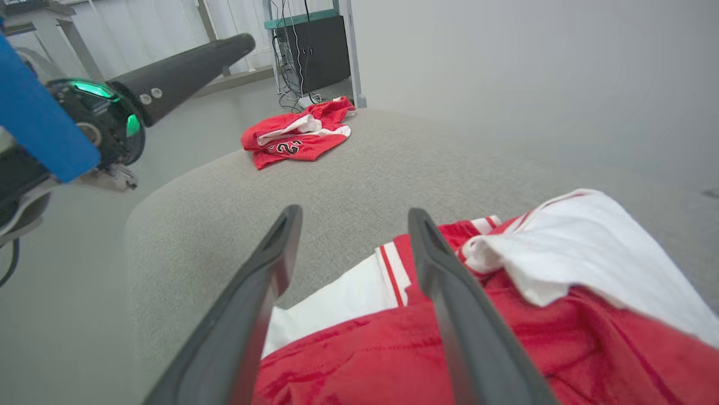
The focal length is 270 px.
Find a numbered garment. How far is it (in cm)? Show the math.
Pixel: (295, 136)
Opposite edges: (251, 151), (342, 123)
Apparent size = √((342 - 251)² + (151 - 123)²) = 95 px
Physical size ≈ 15.9 cm
Distance from the camera = focal length · physical size / apparent size = 270 · 15.9 / 95 = 45.2 cm
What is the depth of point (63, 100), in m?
0.10
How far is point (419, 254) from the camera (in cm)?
8.9
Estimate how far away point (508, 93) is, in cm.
62.2
